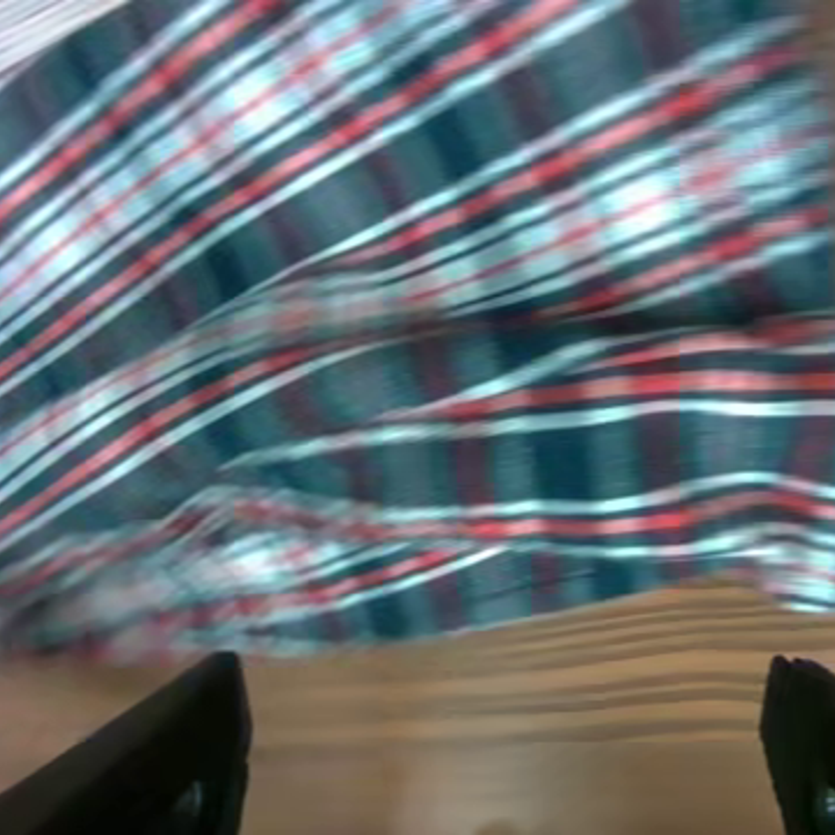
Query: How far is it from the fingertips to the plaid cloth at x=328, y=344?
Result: Around 6.8 in to the plaid cloth at x=328, y=344.
